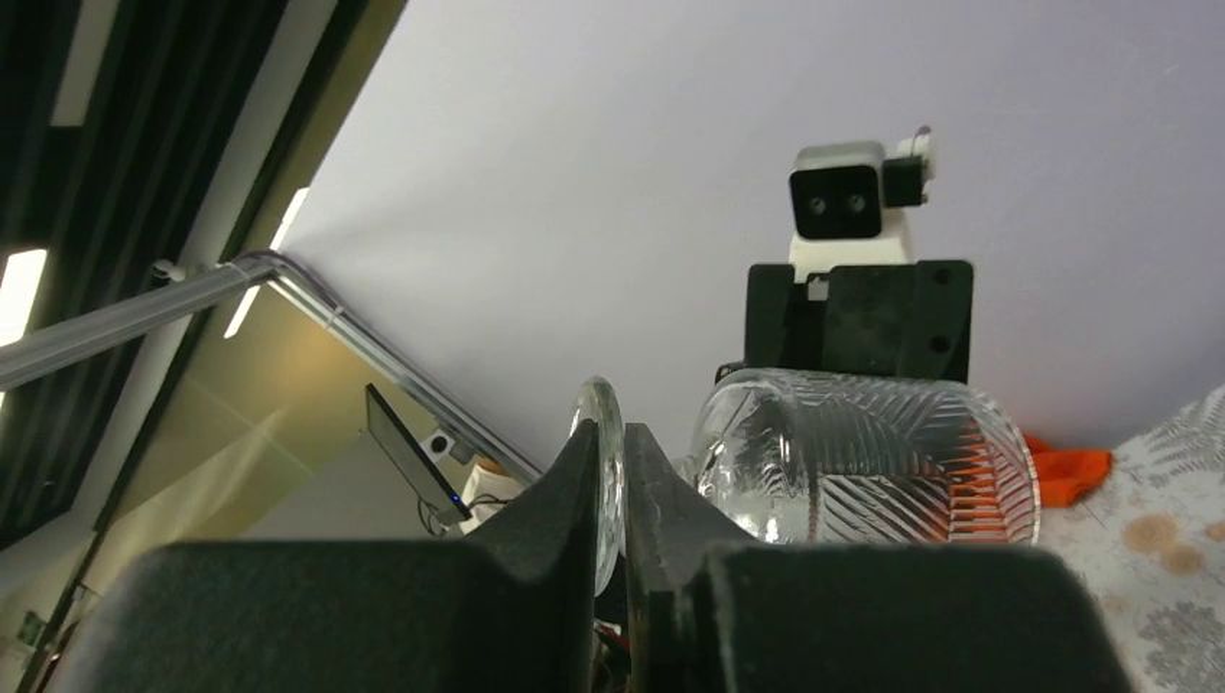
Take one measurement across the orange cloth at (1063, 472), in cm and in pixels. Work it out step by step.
Actual size ~ 6.4 cm
Edge pixels: (1056, 505), (1068, 450)
Size in pixels = sqrt((1068 - 1056)**2 + (505 - 450)**2) = 56 px
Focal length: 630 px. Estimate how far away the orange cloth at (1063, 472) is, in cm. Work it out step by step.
Depth = focal length * actual size / size in pixels = 630 * 6.4 / 56 = 72.0 cm
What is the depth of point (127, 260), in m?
2.416
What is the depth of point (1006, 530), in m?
0.156
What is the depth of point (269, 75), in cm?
226.5
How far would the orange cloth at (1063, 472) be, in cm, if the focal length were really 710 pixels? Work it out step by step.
Depth = focal length * actual size / size in pixels = 710 * 6.4 / 56 = 81.1 cm
